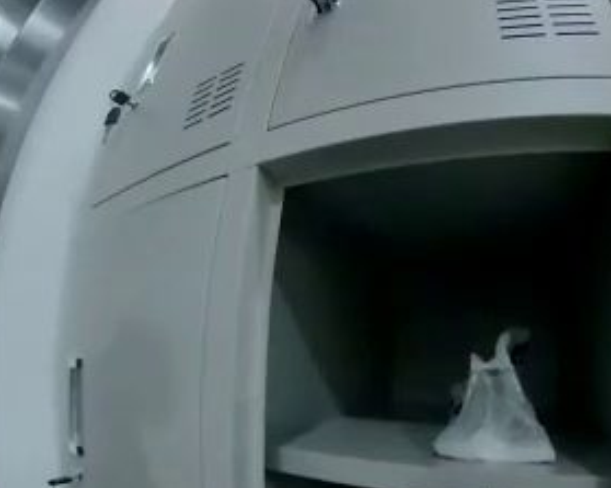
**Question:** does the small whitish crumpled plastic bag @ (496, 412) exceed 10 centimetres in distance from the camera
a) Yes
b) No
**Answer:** a) Yes

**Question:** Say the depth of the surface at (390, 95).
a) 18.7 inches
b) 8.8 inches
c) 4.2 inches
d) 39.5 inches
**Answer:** b) 8.8 inches

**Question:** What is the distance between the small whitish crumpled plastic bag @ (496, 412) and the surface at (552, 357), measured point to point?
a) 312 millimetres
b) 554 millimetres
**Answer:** a) 312 millimetres

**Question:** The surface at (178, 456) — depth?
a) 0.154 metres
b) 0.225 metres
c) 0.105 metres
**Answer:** b) 0.225 metres

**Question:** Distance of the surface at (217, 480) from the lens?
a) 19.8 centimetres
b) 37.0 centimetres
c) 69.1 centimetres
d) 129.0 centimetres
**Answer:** a) 19.8 centimetres

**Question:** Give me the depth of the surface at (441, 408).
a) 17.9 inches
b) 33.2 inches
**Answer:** a) 17.9 inches

